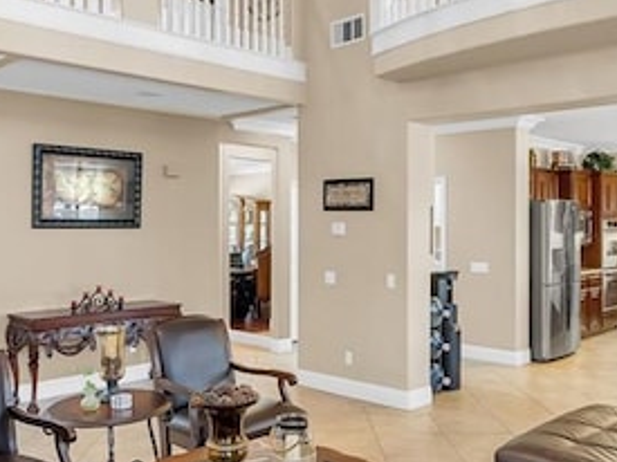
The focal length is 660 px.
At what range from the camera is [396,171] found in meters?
5.71

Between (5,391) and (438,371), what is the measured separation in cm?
415

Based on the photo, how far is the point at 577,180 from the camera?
909 cm

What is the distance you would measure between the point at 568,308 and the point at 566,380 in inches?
54.8

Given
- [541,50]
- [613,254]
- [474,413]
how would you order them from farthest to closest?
[613,254]
[474,413]
[541,50]

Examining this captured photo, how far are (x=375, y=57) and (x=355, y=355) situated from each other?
2.60m

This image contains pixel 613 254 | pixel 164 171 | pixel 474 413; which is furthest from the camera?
pixel 613 254

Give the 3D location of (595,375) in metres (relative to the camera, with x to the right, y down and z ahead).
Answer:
(2.94, 1.49, 6.95)

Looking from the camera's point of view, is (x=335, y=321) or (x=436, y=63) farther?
(x=335, y=321)

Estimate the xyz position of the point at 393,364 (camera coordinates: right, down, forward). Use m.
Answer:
(0.72, 1.15, 5.70)

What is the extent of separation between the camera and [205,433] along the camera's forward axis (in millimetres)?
3385

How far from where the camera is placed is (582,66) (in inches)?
182

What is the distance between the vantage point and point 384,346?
577 cm

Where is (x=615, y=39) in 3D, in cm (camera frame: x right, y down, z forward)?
(194, -121, 433)

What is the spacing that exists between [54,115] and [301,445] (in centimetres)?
448

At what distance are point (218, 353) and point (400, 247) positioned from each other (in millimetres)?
2142

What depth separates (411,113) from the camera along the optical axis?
560cm

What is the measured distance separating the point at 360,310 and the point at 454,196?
2596 millimetres

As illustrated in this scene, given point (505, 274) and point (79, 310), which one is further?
point (505, 274)

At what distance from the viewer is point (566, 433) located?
3317mm

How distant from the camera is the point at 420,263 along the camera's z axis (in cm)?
574

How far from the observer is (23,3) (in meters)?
4.34

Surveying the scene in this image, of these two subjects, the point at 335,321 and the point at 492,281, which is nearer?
the point at 335,321
